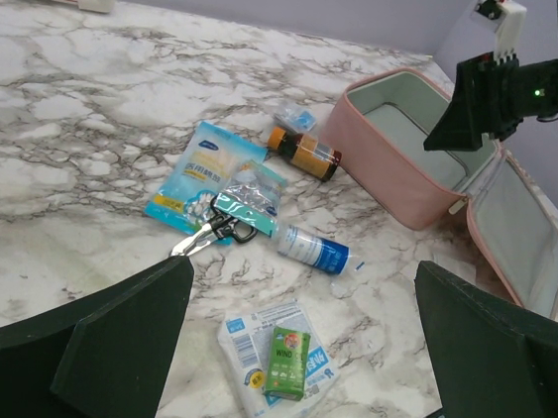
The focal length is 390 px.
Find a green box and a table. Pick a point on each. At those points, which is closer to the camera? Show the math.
Green box: pixel (285, 359), depth ~ 34.4 cm
Table: pixel (96, 90), depth ~ 48.1 cm
Compare the depths: 34.4 < 48.1
Closer to the camera: green box
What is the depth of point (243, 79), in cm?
61.7
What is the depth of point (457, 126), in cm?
46.3
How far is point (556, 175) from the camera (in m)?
0.813
